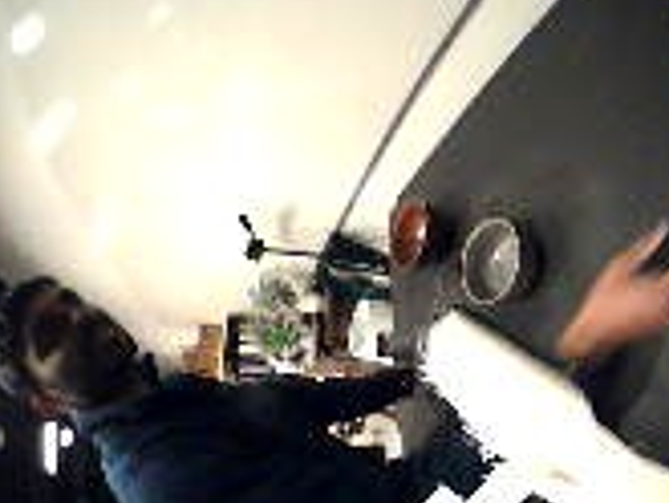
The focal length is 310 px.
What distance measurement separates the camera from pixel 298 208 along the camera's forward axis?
1233 mm

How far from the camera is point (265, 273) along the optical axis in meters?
1.73

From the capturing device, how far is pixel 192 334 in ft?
10.05

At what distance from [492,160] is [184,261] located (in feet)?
5.33

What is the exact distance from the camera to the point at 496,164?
57.7 cm

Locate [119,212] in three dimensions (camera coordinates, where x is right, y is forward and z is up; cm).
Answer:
(-100.5, 130.8, 19.6)

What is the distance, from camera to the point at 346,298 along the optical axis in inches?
64.90

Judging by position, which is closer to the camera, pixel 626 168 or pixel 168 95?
pixel 626 168

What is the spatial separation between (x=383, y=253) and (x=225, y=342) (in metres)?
1.53

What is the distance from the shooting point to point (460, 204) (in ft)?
2.25

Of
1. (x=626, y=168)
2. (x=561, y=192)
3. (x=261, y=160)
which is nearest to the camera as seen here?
(x=626, y=168)

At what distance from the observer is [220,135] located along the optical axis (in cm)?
93.9

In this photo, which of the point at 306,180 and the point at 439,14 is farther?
the point at 306,180

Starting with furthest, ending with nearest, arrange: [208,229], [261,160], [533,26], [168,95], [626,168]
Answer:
[208,229] > [261,160] > [168,95] > [533,26] > [626,168]

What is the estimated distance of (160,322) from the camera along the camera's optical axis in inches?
111.98

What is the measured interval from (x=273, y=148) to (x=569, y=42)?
0.84 meters

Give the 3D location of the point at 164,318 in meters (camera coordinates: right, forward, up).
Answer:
(-1.606, 2.703, -0.583)

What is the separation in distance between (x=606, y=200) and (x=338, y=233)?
108.2 cm

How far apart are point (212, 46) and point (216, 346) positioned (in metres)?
2.24

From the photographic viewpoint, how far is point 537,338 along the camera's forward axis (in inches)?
15.48

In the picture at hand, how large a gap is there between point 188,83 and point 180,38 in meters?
0.14

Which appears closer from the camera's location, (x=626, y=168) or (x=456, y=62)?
(x=626, y=168)

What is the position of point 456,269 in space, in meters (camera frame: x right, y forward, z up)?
(0.269, 0.651, -0.038)
